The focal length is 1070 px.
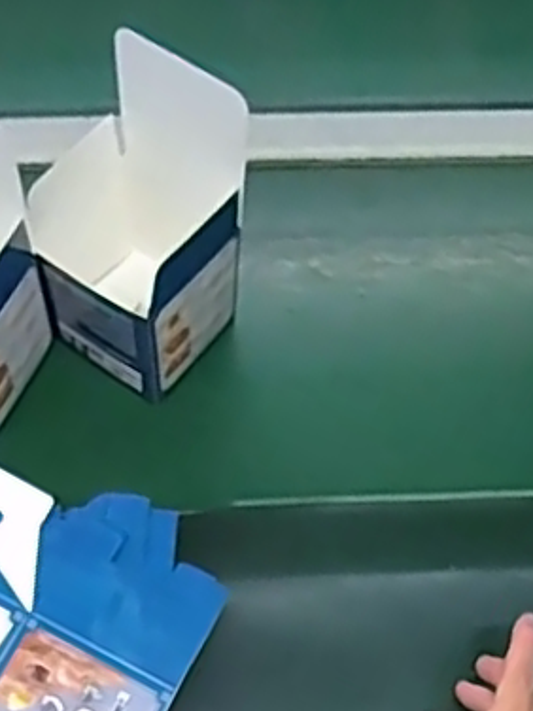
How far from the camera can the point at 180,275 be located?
566 millimetres

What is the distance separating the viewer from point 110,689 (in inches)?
19.07

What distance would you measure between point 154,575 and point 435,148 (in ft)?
1.251

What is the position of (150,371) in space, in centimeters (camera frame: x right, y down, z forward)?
(-6.6, 1.0, 60.6)

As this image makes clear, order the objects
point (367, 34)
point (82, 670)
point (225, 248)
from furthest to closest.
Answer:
point (367, 34), point (225, 248), point (82, 670)

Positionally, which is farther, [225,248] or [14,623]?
[225,248]

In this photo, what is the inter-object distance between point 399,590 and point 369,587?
0.017m

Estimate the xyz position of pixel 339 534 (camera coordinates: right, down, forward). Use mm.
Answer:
(42, 102, 601)

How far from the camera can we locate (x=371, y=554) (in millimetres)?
606

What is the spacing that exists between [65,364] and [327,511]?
0.181 metres

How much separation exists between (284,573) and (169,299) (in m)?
0.165

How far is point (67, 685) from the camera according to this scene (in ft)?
1.586

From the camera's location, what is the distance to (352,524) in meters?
0.602

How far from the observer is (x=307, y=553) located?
59.6cm

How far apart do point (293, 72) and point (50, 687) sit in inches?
19.55

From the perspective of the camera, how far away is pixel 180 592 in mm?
506

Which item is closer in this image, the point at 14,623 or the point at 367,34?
the point at 14,623

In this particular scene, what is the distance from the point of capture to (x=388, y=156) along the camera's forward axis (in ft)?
2.424

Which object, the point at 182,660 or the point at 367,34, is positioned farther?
the point at 367,34

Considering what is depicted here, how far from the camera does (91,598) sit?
50.2 centimetres

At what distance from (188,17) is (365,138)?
0.171 metres

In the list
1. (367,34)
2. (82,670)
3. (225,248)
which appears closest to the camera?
(82,670)

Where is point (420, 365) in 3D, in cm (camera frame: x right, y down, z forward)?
(10.0, 0.8, 69.4)
